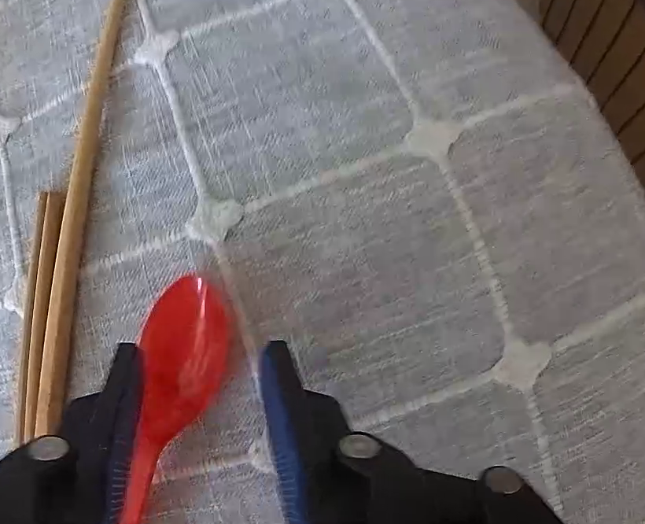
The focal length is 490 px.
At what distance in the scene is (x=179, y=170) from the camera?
0.146 m

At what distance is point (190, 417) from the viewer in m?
0.129

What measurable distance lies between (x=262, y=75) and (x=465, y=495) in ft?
0.437

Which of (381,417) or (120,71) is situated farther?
(120,71)

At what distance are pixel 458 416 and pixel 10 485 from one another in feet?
0.363

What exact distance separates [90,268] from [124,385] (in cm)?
6.3

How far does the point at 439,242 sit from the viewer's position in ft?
0.450

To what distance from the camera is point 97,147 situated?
149mm

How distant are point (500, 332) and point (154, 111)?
13.0cm

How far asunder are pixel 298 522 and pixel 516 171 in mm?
115

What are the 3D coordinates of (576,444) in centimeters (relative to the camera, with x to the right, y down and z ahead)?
(7.8, 5.3, 12.3)

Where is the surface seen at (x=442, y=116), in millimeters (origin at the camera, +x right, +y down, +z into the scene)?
(39, -44, 143)

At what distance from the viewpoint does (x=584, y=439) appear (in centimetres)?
12.3

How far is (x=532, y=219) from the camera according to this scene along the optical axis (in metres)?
0.136

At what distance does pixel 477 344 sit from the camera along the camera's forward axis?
0.431 feet

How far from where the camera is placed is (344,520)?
0.066 m

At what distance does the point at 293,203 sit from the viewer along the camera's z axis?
0.142 m

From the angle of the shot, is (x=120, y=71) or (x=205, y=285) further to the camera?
(x=120, y=71)

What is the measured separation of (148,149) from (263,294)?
61 mm

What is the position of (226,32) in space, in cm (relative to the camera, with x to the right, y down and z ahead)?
(-3.0, -8.0, 15.3)
